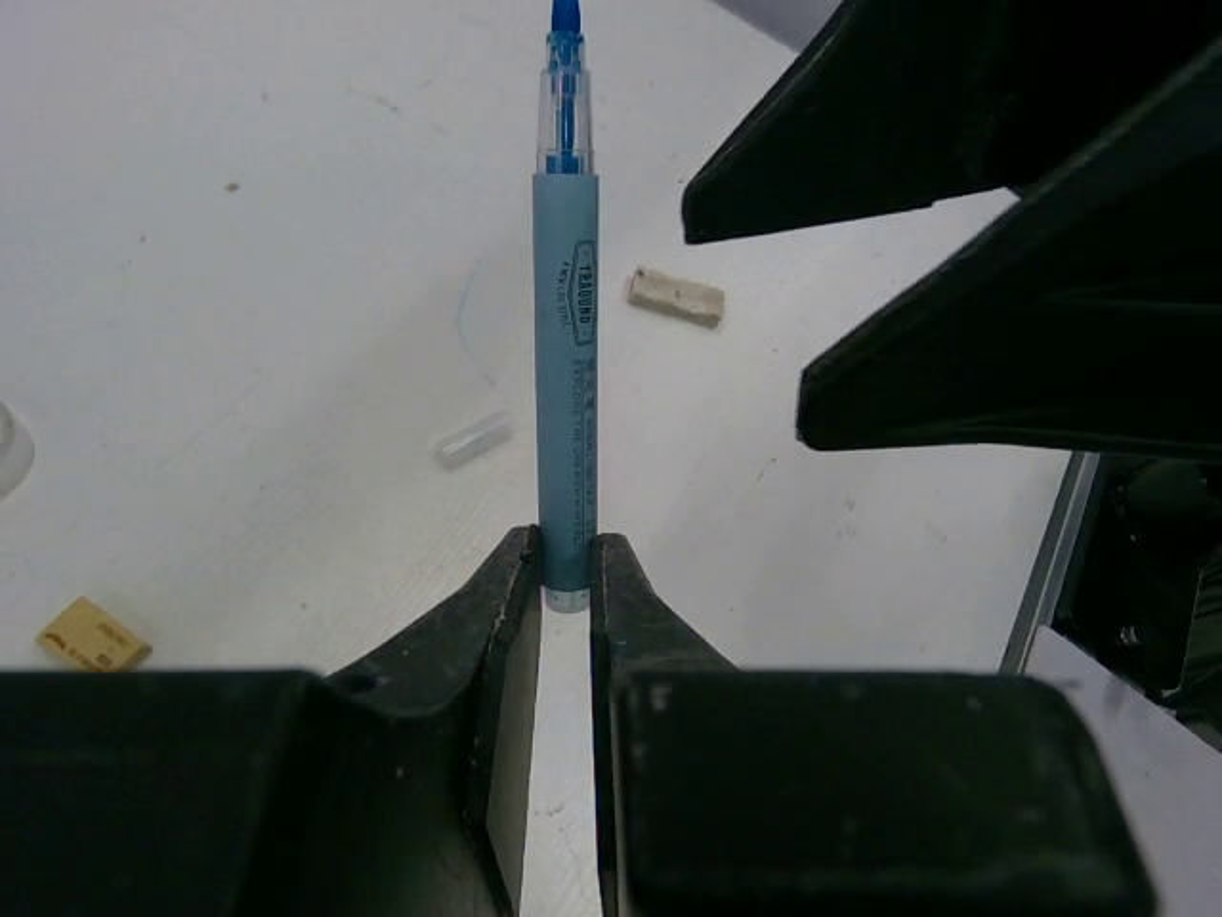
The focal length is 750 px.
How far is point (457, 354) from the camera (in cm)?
39.1
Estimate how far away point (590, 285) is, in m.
0.127
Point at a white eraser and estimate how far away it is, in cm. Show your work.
Pixel: (690, 300)
Endpoints: (628, 283), (724, 311)
Size in pixels = sqrt((724 - 628)^2 + (311 - 283)^2) = 100 px
True size: about 5.7 cm
Distance from the camera = focal length * true size / size in pixels = 750 * 5.7 / 100 = 42.8 cm
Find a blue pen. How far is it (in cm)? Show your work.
Pixel: (566, 182)
Endpoints: (535, 305), (596, 305)
Size in pixels = 596 - 535 = 61 px
True size: about 1.0 cm
Distance from the camera = focal length * true size / size in pixels = 750 * 1.0 / 61 = 12.3 cm
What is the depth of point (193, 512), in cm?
32.5
